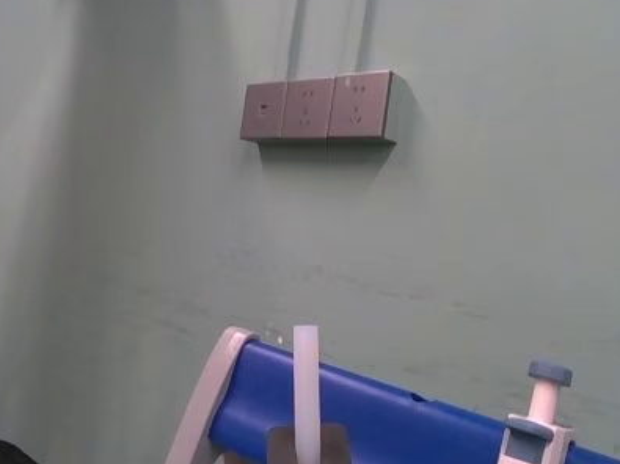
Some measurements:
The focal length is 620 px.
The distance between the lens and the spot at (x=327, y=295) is 0.856 m.
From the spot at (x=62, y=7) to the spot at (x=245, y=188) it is 0.881 m.
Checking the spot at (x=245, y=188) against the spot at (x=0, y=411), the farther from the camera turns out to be the spot at (x=0, y=411).
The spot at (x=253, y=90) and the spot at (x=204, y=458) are 0.675 m apart.
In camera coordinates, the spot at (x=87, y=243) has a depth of 1.289 m.
